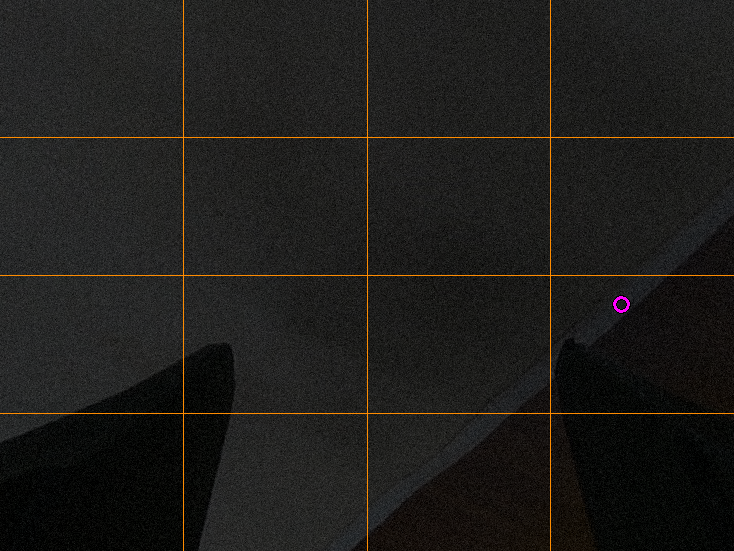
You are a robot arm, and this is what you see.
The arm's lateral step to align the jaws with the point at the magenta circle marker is 2 inches to the right.
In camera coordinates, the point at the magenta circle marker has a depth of 6 inches.
